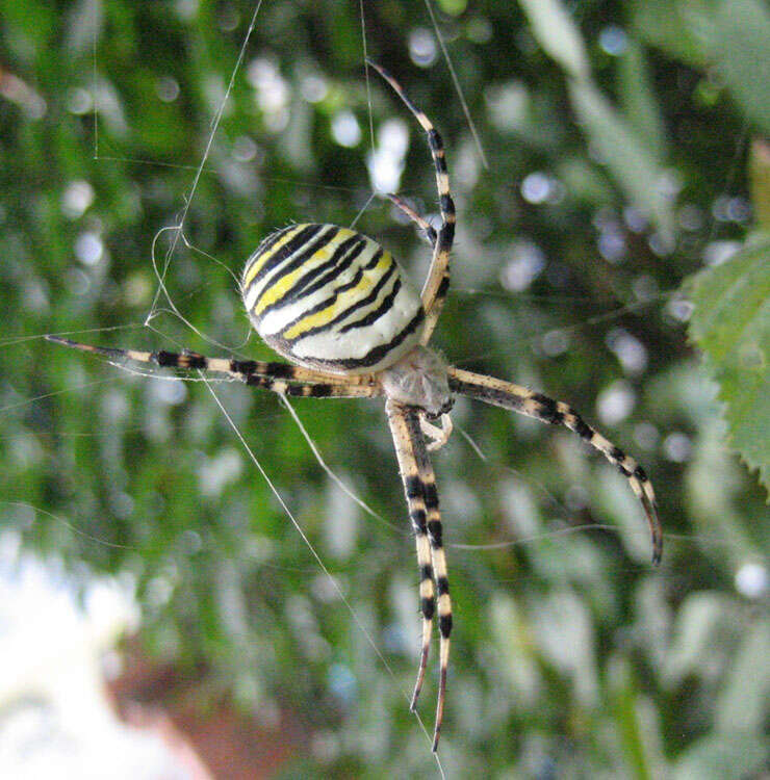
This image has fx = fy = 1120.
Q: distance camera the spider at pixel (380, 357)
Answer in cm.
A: 7.9 cm
